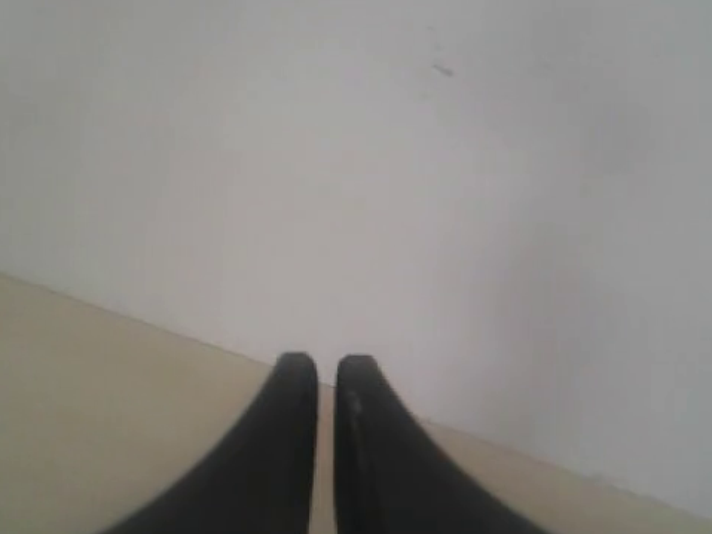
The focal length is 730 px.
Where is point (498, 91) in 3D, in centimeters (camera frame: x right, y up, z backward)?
(10.8, 13.3, -55.4)

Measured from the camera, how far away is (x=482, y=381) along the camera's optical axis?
0.67 m

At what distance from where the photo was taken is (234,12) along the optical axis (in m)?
0.53

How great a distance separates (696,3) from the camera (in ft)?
1.74

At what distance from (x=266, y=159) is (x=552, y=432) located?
14.56 inches

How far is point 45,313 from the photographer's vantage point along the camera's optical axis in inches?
24.49

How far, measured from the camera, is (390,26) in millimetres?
532

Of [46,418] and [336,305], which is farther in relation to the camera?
[336,305]

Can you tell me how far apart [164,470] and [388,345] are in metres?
0.23

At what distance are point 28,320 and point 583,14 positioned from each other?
1.621 feet

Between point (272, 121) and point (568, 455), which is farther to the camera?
point (568, 455)

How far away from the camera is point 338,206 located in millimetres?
594

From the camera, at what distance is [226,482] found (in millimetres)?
80

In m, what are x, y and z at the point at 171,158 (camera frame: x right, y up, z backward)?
(-0.146, 0.086, -0.575)

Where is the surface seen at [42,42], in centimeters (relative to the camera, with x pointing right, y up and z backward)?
(-23.2, 16.6, -53.3)

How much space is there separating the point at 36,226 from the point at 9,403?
167 millimetres

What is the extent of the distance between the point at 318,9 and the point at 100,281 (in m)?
0.30

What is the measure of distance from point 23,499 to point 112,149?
0.27 metres

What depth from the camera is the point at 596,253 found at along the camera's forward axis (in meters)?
0.62

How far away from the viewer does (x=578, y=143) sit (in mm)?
574

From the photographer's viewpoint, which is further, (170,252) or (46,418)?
(170,252)
